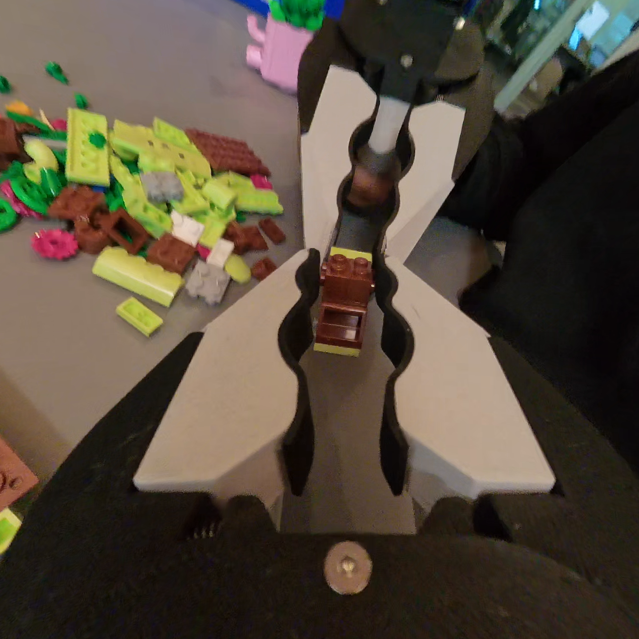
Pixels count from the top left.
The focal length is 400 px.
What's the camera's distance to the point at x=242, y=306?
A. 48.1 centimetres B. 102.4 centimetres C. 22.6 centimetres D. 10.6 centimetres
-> D
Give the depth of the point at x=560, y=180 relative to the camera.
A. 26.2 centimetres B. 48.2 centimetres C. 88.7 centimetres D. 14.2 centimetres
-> A
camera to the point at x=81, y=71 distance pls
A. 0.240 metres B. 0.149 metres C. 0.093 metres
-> A
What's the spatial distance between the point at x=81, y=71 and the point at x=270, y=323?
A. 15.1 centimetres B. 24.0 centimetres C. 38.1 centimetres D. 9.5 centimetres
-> B
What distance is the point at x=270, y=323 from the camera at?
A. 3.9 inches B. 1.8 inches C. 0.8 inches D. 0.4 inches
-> A
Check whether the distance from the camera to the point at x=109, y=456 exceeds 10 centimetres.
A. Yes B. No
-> B
